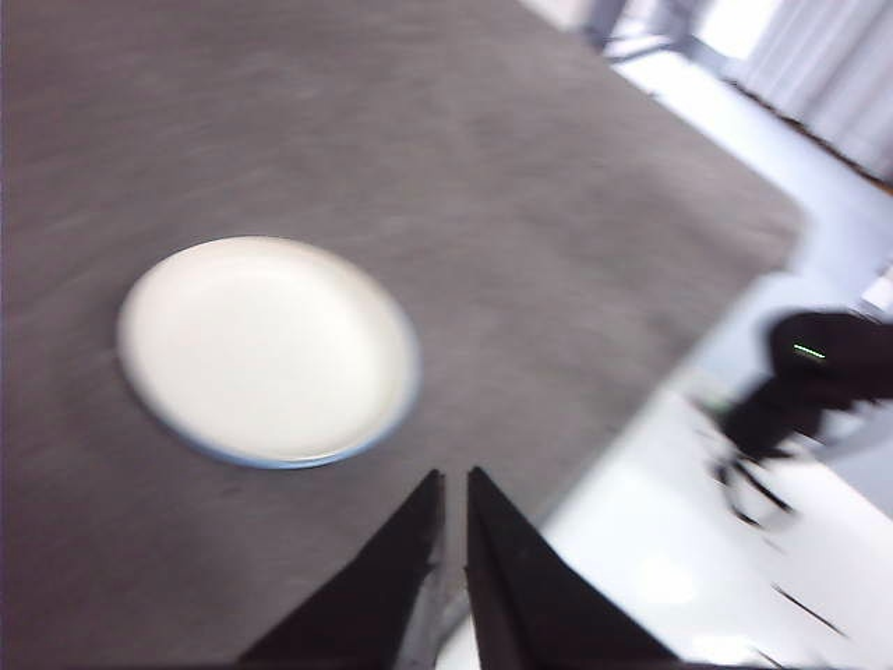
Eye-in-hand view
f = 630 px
camera depth of the white plate @ x=265, y=348 ... 50.2 cm
object width the white plate @ x=265, y=348 ... 22.4 cm
